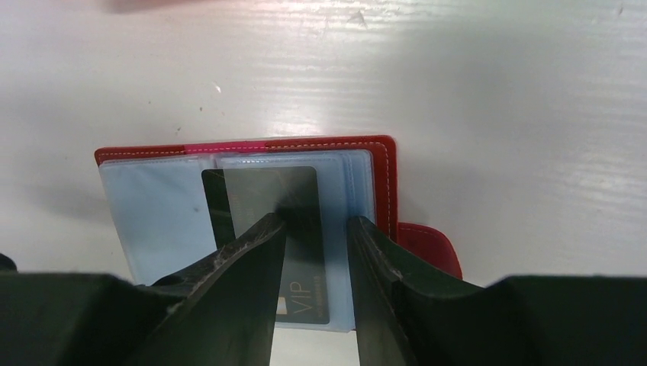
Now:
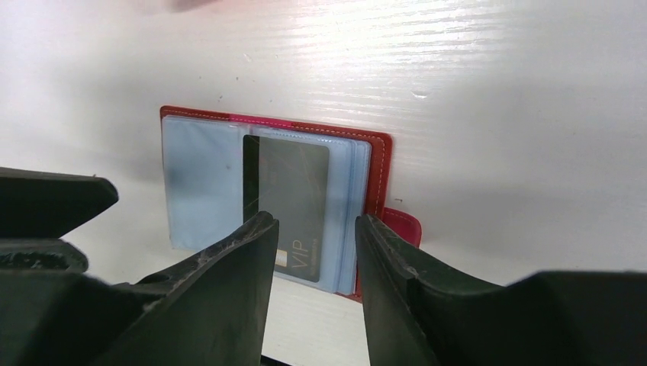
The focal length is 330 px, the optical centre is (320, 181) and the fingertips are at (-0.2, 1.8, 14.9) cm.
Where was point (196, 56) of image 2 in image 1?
[140, 72]
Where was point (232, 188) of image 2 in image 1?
[202, 233]
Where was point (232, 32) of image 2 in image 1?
[189, 48]
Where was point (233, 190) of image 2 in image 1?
[204, 234]
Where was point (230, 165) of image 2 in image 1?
[199, 207]
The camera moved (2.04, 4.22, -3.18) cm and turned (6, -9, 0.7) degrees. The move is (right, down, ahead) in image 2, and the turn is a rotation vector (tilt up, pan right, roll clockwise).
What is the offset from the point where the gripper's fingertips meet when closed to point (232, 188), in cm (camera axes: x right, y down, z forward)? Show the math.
Same point in image 1: (202, 233)
Lens distortion: small
With the camera's turn undone = (202, 233) rotated by (-6, 9, -0.7) degrees = (257, 267)
Parallax in y = 267 − 188 = 79 px
Pixels from centre = 267 − 181 = 86 px
Depth = (focal length × move down − pixels from centre × move ahead) ÷ parallax = (330 × 4.22 − 86 × (-3.18)) ÷ 79 = (1392.6 − (-273.48)) ÷ 79 = 1666.08 ÷ 79 = 21.1 cm
Right of the camera = (x − centre x) × depth ÷ focal length = (232 − 320) × 21.1 ÷ 330 = -5.6 cm
Down from the camera = (y − centre y) × depth ÷ focal length = (188 − 181) × 21.1 ÷ 330 = 0.4 cm
Offset = (right, down, depth) − fingertips = (-5.6, 0.4, 21.1) − (-0.2, 1.8, 14.9) = (-5.4, -1.4, 6.2) cm
Between the fingers? no
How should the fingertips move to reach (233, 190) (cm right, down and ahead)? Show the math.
Same point in image 1: (204, 234)
Lens distortion: small
With the camera's turn undone = (204, 234) rotated by (-6, 9, -0.7) degrees = (259, 268)
Parallax in y = 268 − 190 = 78 px
Pixels from centre = 268 − 181 = 87 px
Depth = (focal length × move down − pixels from centre × move ahead) ÷ parallax = (330 × 4.22 − 87 × (-3.18)) ÷ 78 = (1392.6 − (-276.66)) ÷ 78 = 1669.26 ÷ 78 = 21.4 cm
Right of the camera = (x − centre x) × depth ÷ focal length = (233 − 320) × 21.4 ÷ 330 = -5.6 cm
Down from the camera = (y − centre y) × depth ÷ focal length = (190 − 181) × 21.4 ÷ 330 = 0.6 cm
Offset = (right, down, depth) − fingertips = (-5.6, 0.6, 21.4) − (-0.2, 1.8, 14.9) = (-5.4, -1.2, 6.5) cm
Between the fingers? no
